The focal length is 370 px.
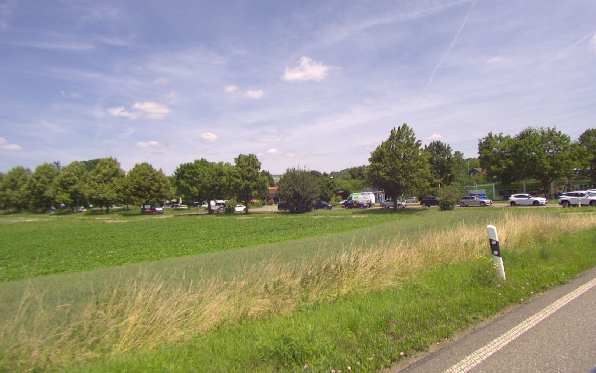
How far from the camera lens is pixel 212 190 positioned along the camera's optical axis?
6343cm

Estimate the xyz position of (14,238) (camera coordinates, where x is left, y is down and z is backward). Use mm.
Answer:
(23689, 4206, -31666)

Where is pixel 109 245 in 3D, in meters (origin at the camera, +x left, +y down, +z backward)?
(12.57, 3.77, -25.00)

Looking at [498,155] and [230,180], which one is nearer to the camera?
[230,180]

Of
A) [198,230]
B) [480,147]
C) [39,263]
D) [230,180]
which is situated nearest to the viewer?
[39,263]

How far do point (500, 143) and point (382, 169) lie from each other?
29.1 meters

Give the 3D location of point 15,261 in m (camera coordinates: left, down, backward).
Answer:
(13.82, 3.56, -18.53)

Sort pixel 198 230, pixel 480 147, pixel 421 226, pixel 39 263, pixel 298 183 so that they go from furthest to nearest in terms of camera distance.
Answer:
pixel 480 147
pixel 298 183
pixel 198 230
pixel 421 226
pixel 39 263

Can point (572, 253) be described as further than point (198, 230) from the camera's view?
No

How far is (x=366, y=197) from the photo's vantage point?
63.3 meters

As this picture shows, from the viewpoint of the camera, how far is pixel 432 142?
67667 millimetres

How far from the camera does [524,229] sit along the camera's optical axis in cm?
908

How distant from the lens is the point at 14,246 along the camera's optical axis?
84.1 ft

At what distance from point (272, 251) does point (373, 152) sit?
3292 cm

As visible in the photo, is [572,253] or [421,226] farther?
[421,226]

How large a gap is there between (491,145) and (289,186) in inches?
1499

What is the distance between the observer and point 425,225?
25.1 metres

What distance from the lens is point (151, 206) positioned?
71.3m

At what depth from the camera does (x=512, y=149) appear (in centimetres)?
6201

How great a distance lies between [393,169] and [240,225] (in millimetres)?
21869

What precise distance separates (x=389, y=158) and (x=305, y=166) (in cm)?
1357

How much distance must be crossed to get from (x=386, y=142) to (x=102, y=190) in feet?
189

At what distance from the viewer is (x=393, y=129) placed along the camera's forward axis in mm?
47738
